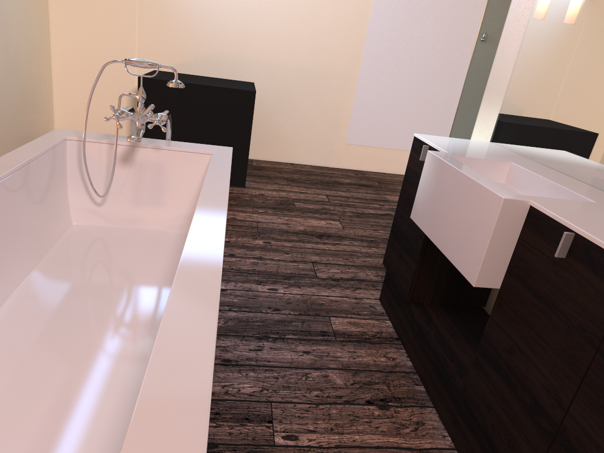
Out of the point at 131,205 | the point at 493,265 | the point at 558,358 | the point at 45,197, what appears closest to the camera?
the point at 558,358

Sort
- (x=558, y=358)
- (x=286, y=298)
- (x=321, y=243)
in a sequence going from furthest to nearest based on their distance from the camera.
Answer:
(x=321, y=243), (x=286, y=298), (x=558, y=358)

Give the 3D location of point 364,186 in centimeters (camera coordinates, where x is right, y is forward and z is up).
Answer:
(58, 486, 56)

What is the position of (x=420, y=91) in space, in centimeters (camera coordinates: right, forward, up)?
(118, 522, 156)

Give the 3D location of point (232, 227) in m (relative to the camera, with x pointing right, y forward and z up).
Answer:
(-0.45, 3.37, 0.13)

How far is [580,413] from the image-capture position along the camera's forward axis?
44.6 inches

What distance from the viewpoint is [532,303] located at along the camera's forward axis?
133 centimetres

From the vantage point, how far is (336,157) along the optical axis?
5.42 metres

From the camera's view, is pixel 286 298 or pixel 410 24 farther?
pixel 410 24

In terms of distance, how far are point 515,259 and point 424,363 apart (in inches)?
29.2

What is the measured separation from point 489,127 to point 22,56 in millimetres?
3645

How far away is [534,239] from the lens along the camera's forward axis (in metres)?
1.35

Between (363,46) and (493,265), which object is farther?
(363,46)

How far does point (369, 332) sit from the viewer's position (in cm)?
236

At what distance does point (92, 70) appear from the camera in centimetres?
484

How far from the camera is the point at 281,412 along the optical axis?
1.79m

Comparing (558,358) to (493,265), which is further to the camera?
(493,265)

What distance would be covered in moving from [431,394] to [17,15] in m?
4.07

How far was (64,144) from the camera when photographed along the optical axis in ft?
7.35

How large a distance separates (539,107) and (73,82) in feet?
14.0

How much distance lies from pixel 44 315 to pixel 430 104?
14.9 feet

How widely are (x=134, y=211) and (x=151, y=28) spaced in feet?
10.1

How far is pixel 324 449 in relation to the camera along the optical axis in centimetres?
166
